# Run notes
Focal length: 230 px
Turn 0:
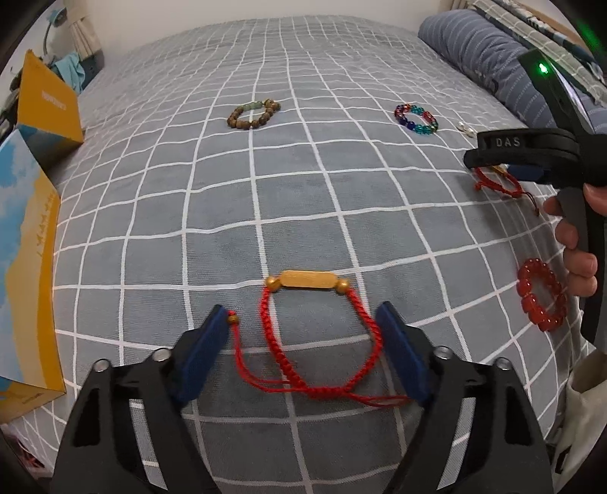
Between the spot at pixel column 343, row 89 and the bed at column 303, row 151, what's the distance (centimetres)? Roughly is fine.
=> 17 cm
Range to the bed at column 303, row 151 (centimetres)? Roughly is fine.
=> 17 cm
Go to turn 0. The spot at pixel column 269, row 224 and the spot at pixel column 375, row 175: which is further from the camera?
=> The spot at pixel column 375, row 175
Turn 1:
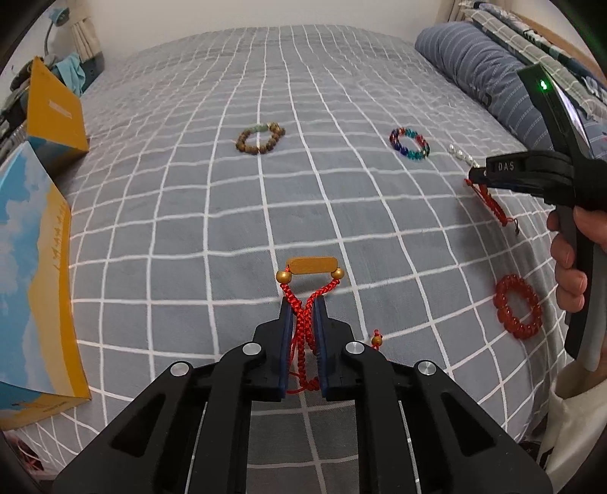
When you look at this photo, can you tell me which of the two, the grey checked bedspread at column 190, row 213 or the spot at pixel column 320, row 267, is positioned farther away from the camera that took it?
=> The grey checked bedspread at column 190, row 213
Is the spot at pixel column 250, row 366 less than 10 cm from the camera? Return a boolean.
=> True
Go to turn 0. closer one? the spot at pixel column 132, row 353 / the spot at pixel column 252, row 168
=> The spot at pixel column 132, row 353
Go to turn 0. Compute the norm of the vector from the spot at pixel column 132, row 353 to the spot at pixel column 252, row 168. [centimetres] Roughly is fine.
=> 15 cm
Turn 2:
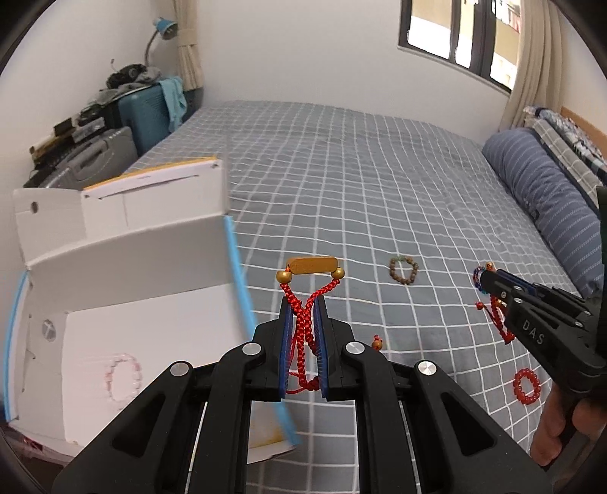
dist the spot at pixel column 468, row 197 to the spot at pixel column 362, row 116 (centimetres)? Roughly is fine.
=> 62 cm
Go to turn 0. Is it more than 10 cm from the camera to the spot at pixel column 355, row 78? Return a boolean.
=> True
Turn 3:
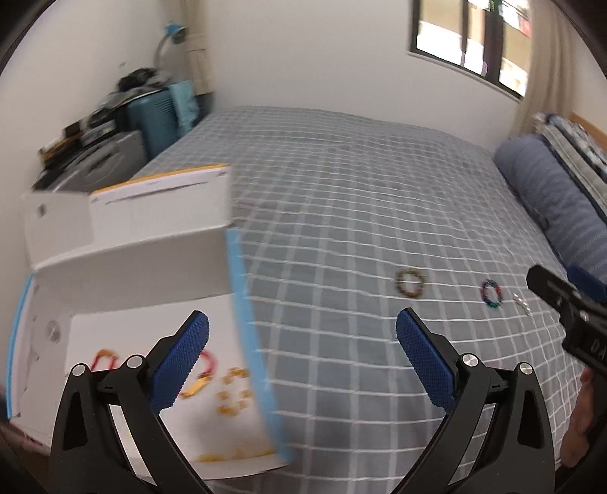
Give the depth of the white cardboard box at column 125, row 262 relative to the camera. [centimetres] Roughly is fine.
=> 22 cm
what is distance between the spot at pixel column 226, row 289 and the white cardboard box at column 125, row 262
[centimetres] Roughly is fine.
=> 15 cm
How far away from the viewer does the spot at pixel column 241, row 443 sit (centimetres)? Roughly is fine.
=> 18 cm
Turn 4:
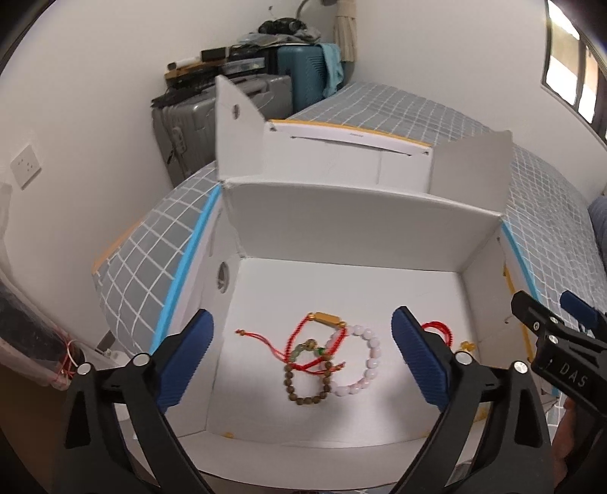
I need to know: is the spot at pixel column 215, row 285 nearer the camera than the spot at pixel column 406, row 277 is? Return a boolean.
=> True
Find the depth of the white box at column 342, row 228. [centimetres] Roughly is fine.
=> 25 cm
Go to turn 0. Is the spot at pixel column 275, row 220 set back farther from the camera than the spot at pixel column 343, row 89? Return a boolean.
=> False
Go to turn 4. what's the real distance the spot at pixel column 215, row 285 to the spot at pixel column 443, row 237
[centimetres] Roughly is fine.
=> 26 cm
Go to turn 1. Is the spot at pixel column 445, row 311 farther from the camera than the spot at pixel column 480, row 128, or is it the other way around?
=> The spot at pixel column 480, row 128
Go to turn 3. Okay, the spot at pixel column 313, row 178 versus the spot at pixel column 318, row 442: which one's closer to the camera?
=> The spot at pixel column 318, row 442
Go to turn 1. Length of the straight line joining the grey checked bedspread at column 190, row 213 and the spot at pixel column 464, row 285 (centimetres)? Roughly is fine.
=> 24 cm
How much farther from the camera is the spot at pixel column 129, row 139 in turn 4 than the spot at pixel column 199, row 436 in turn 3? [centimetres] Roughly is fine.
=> 35 cm
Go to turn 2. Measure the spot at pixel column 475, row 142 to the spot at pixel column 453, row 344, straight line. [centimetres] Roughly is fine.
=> 125 cm
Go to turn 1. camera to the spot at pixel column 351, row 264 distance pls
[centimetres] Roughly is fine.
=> 16 cm
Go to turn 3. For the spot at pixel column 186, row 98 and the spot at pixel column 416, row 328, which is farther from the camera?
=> The spot at pixel column 186, row 98
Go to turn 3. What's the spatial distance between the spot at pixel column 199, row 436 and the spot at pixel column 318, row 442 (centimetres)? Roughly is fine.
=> 13 cm
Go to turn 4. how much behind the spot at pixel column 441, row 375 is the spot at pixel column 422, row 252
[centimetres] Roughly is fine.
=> 21 cm
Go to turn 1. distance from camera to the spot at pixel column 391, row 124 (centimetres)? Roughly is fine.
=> 28 cm
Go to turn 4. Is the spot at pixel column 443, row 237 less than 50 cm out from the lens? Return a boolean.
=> True
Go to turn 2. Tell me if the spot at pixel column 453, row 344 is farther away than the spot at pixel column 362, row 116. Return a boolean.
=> False
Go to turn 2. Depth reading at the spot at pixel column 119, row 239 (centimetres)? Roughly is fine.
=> 21 cm
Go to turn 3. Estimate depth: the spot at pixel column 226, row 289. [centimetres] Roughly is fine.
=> 31 cm
